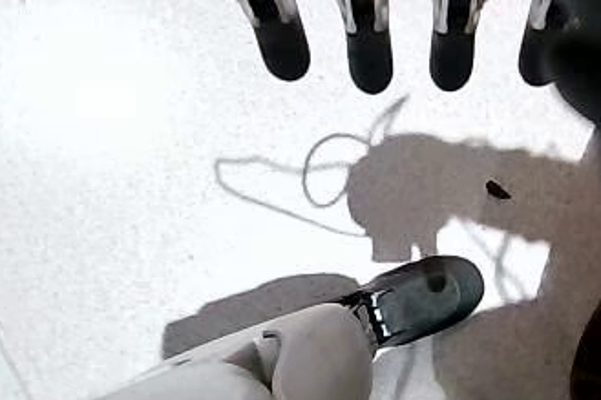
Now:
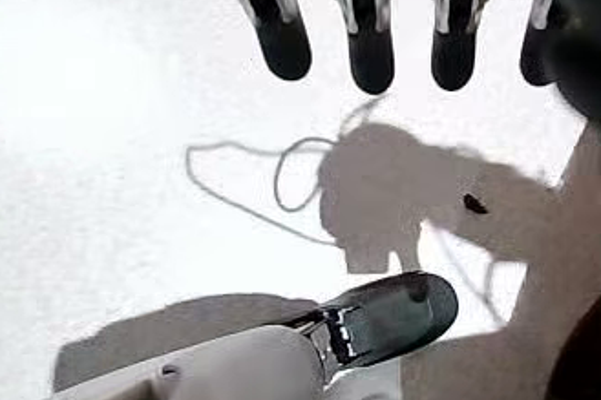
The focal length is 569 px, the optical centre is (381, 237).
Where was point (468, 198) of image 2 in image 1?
[491, 184]
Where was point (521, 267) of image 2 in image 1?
[544, 248]
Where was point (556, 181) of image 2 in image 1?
[575, 165]
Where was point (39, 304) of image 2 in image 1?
[97, 297]
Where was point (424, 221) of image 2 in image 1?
[448, 209]
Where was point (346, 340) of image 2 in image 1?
[380, 321]
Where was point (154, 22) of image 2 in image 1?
[188, 31]
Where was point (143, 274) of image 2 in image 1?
[189, 267]
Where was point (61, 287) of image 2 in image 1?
[116, 281]
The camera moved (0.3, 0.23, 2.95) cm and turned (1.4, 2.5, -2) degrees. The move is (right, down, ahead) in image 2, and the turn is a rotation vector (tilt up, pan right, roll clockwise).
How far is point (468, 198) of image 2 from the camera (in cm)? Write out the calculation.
Same point in image 1: (491, 184)
Lens distortion: small
Corrected for the turn = (491, 184) rotated by (-1.4, -2.5, 2) degrees = (467, 202)
Shift in y = 202 - 198 = 4 px, too small to triangulate
Depth by eye: about 53.5 cm
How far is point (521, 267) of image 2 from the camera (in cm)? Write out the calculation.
Same point in image 1: (544, 248)
Lens distortion: small
Corrected for the turn = (544, 248) rotated by (-1.4, -2.5, 2) degrees = (517, 267)
Shift in x = 517 - 521 = -4 px, too small to triangulate
Depth by eye: about 53.6 cm
